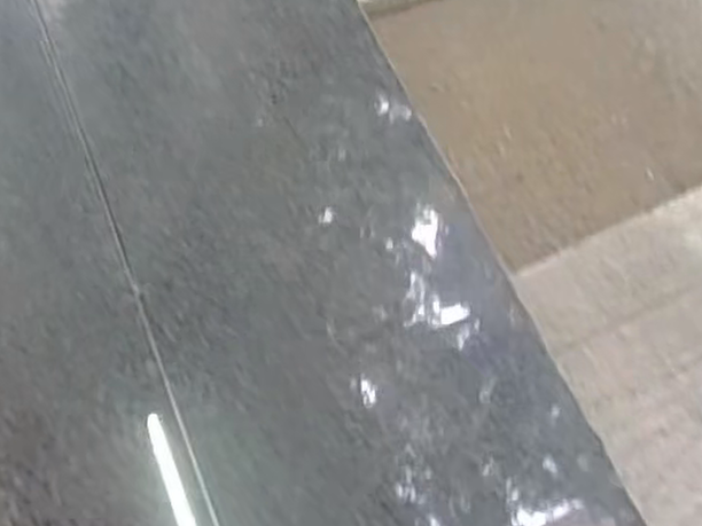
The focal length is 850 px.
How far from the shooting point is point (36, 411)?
54.8 centimetres

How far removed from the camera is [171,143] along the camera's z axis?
0.613 m

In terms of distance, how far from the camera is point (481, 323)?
571 millimetres

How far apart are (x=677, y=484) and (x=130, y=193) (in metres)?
0.411

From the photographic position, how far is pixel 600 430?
22.31 inches

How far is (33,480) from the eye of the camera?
534mm

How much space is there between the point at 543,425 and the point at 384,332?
0.115 m

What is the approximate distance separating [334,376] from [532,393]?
0.128 meters

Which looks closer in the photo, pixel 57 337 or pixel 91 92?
pixel 57 337

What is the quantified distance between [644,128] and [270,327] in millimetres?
355

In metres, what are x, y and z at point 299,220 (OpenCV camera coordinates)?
(-0.036, -0.031, 0.601)

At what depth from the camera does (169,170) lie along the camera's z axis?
1.987 feet

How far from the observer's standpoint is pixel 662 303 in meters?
0.608

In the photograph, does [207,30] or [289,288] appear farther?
[207,30]

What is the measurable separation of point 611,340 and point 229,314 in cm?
26.2

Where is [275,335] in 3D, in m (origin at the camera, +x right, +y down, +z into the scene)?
(-0.050, 0.046, 0.573)

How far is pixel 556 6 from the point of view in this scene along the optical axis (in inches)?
28.81

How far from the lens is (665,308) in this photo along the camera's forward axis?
1.991ft

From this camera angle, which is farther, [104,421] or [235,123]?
[235,123]

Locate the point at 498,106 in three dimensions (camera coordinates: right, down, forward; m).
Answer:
(0.121, -0.130, 0.690)

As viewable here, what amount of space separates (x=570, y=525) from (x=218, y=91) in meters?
0.380
